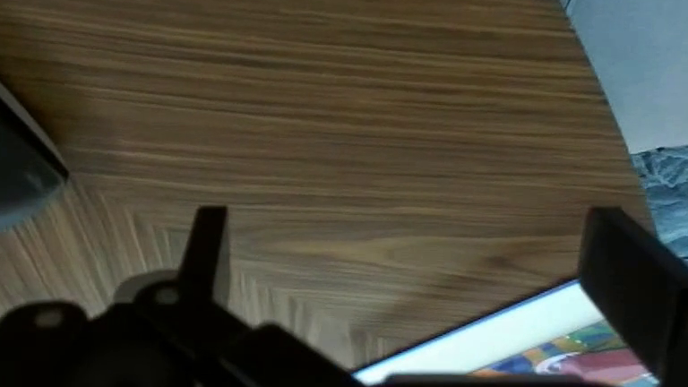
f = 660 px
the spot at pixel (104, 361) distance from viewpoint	10.8 cm.
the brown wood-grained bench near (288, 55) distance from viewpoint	25.4 cm.
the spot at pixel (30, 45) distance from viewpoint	23.5 cm.
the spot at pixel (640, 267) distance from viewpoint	14.1 cm.
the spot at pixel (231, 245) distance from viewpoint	35.6 cm.
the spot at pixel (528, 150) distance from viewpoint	31.5 cm.
